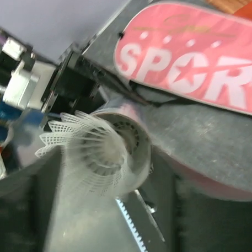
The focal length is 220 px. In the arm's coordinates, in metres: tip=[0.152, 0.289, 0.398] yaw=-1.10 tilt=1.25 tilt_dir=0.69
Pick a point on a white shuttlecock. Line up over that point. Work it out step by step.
White shuttlecock: at (93, 147)
Where the gripper would land: (207, 177)
Error right in the picture ≈ -0.022 m
Error up in the picture ≈ 0.007 m
Picture right, in the arm's axes = (cos(yaw), sin(yaw)) = (cos(-1.10), sin(-1.10)) = (0.454, -0.891)
Picture up, in the arm's axes = (-sin(yaw), cos(yaw)) = (0.891, 0.454)
Move = error right * picture right + error up * picture up = -0.022 * (0.454, -0.891) + 0.007 * (0.891, 0.454) = (-0.004, 0.023) m
New position = tip + move = (0.152, 0.289) + (-0.004, 0.023) = (0.148, 0.312) m
Distance to move = sqrt((-0.004)^2 + 0.023^2) = 0.023 m
Lined up to begin with (within 0.02 m)? 0.023 >= 0.02, so no
